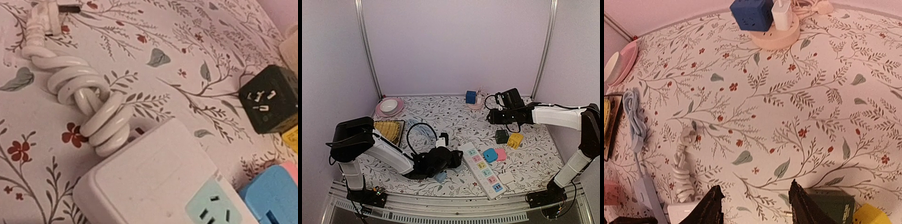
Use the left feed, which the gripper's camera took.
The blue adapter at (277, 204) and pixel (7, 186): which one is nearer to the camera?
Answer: Pixel (7, 186)
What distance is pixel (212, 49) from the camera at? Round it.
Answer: 33 cm
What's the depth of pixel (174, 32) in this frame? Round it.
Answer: 30 cm
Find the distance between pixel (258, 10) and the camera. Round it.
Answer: 60 cm
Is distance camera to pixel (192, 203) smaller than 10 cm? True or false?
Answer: False
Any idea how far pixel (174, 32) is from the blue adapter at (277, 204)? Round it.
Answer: 20 cm
